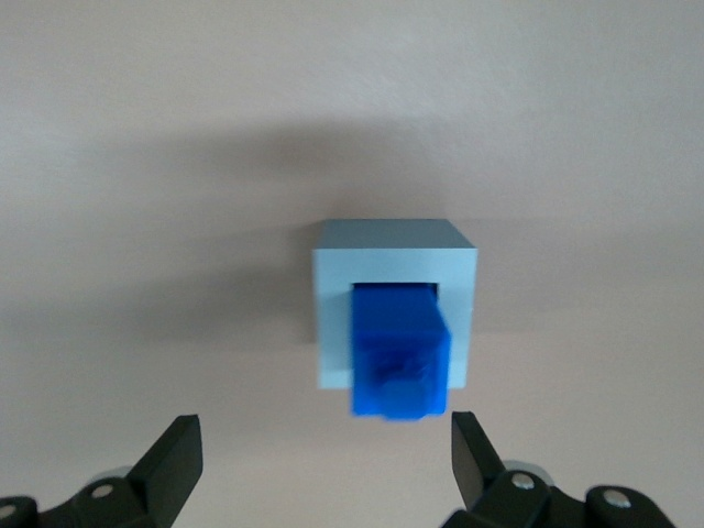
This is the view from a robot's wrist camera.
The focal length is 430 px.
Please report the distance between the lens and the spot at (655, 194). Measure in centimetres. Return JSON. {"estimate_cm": 31.0}
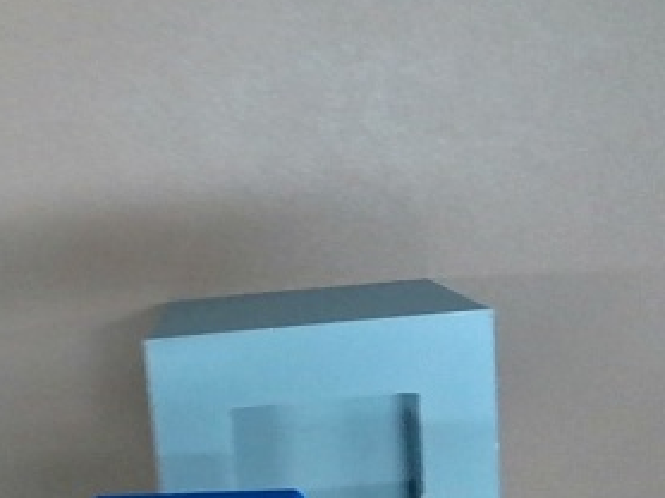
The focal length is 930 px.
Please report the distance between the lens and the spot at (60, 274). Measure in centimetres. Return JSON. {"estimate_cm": 30.6}
